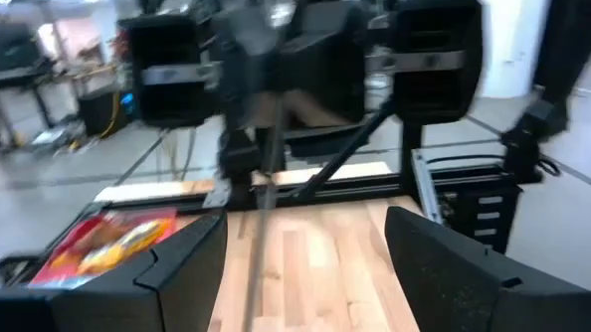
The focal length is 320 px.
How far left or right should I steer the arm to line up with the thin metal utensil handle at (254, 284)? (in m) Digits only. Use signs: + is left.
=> 0.049
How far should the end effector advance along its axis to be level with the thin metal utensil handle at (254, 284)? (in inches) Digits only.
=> 12.4
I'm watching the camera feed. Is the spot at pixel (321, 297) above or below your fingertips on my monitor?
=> below
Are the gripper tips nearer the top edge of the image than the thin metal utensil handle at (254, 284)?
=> yes
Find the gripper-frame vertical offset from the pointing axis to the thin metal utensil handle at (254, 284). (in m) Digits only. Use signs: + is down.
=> 0.296
